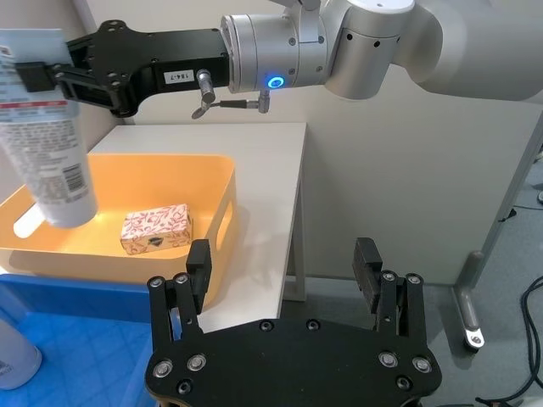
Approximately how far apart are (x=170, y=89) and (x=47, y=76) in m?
0.08

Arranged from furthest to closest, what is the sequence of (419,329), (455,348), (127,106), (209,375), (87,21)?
1. (455,348)
2. (87,21)
3. (127,106)
4. (419,329)
5. (209,375)

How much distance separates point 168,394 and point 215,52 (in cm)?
21.5

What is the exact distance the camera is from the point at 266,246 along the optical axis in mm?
508

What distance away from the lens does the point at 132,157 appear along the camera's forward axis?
47.1cm

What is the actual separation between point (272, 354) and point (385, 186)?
2.825ft

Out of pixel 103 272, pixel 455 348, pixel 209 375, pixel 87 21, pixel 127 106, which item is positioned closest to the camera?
pixel 209 375

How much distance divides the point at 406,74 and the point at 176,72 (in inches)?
24.20

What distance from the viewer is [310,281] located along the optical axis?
1.35m

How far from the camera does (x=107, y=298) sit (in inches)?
15.20

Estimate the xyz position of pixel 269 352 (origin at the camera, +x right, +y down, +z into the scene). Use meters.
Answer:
(0.000, 0.048, 0.109)

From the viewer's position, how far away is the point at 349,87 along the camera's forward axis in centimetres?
28.0

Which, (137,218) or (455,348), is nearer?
(137,218)

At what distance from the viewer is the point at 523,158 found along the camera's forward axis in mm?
800

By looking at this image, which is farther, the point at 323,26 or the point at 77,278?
the point at 77,278

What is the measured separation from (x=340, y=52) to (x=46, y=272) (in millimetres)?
394

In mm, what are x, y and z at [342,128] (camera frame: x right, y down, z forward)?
(172, -183, 804)

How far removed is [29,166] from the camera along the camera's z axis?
25.7 cm

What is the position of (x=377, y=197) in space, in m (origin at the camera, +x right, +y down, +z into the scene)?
(0.298, -0.018, 0.936)

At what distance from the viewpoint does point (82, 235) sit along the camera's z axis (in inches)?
20.34

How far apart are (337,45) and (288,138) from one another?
522 mm

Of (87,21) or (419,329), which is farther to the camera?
(87,21)

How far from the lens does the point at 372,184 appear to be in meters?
0.91
